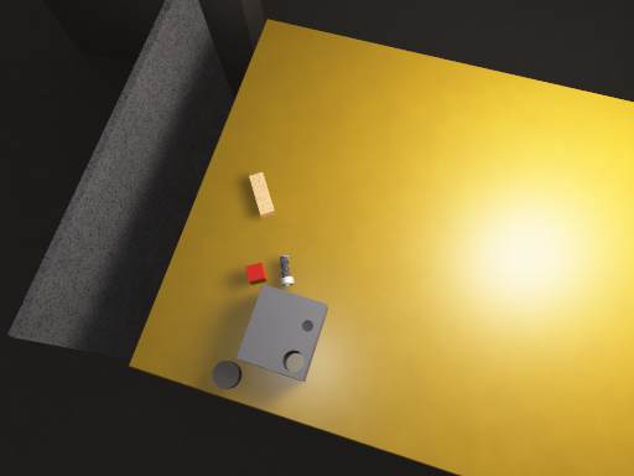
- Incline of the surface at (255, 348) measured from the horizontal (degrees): 0
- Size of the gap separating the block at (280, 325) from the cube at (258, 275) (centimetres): 2.0
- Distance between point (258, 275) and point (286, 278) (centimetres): 6.2
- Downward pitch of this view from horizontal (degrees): 73
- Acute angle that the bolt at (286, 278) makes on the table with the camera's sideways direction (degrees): 82
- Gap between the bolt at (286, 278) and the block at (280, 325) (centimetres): 1.6
